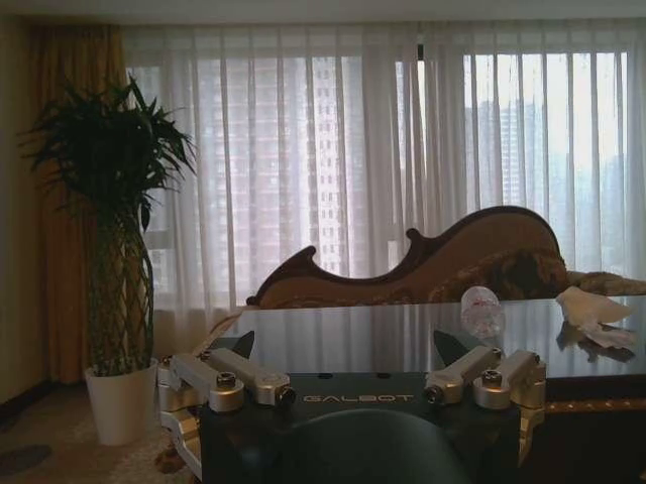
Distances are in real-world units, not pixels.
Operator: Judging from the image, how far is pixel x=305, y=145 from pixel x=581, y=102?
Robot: Roughly 195.6cm in a straight line.
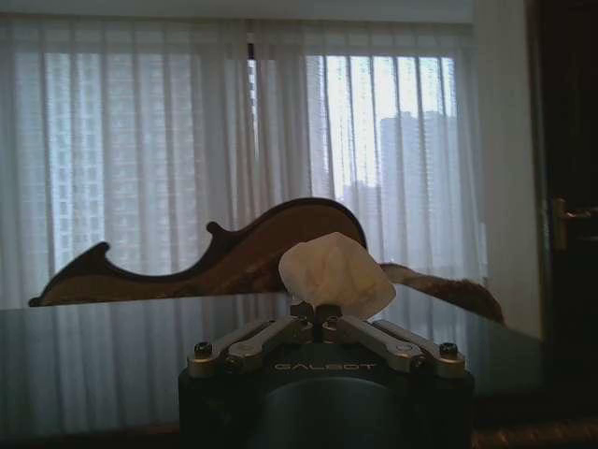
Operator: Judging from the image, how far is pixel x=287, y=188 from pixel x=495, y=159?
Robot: Roughly 129.5cm in a straight line.
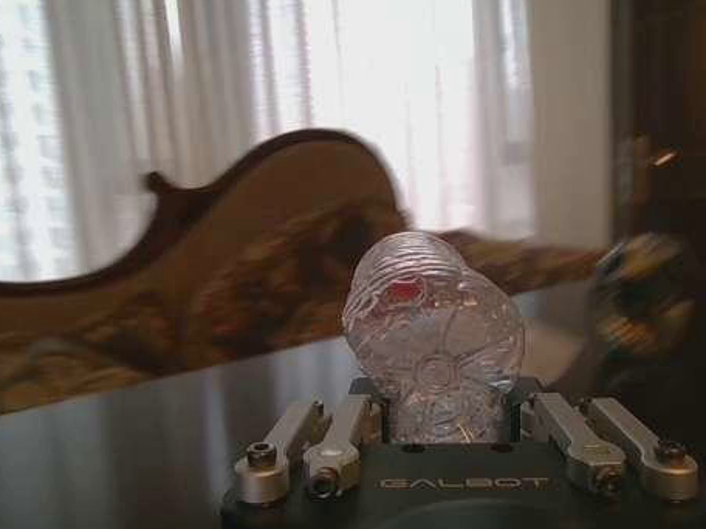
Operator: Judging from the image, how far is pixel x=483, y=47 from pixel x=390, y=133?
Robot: Roughly 73.0cm in a straight line.
